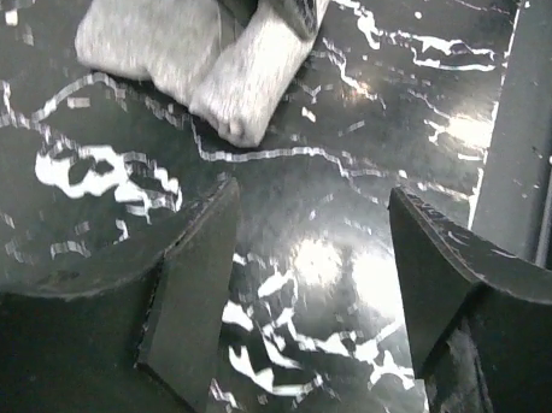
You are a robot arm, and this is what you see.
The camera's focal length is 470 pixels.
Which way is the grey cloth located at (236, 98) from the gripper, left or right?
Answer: left
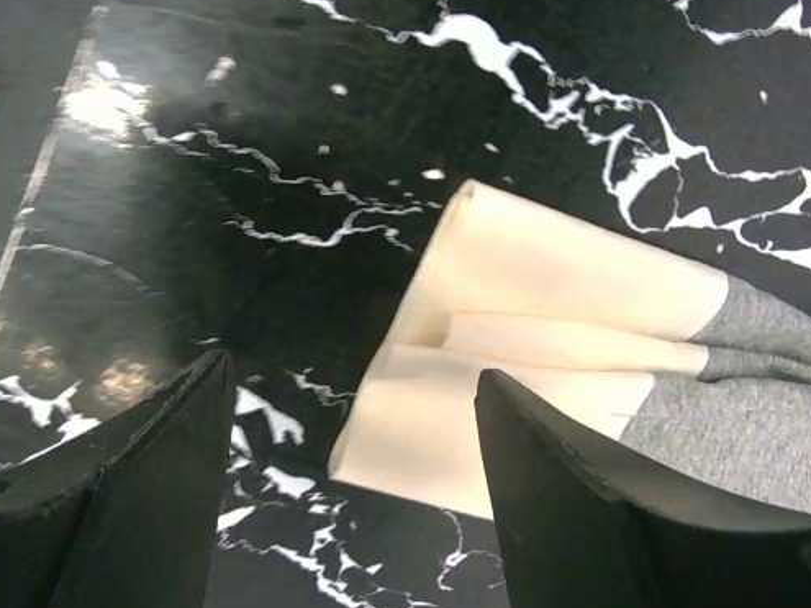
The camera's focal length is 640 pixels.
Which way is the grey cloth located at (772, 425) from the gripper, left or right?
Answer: right
